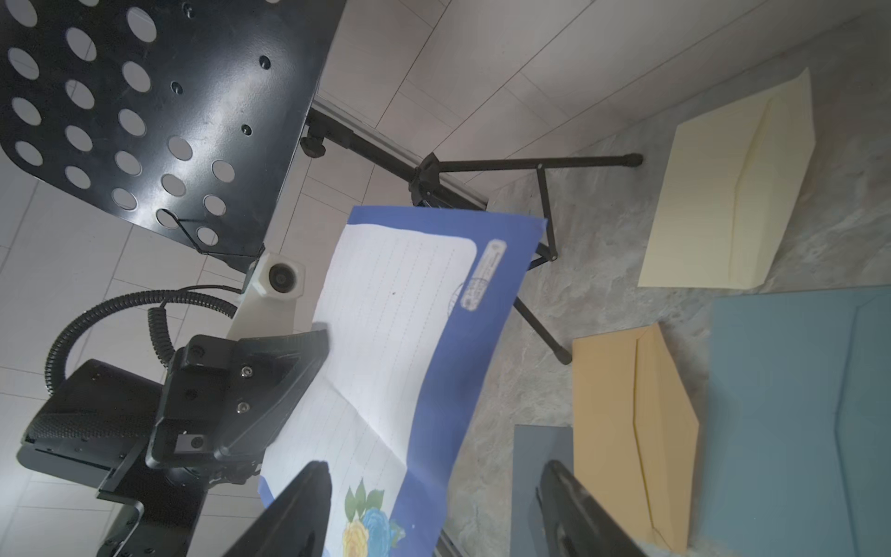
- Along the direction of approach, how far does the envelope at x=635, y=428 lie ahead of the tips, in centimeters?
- 20.4 cm
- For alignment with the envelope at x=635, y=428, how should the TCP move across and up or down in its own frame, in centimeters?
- right: 24.0 cm and down: 20.8 cm
